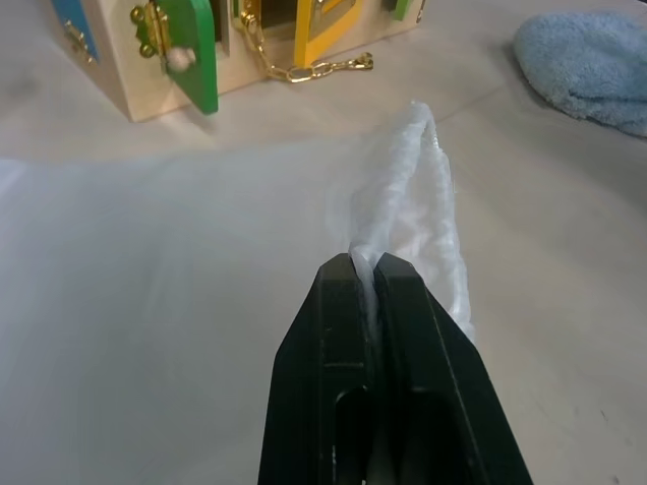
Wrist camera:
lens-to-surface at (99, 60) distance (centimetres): 24
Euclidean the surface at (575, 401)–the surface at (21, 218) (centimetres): 26
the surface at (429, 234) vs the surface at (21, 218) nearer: surface at (429, 234)
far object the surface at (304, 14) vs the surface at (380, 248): surface at (304, 14)
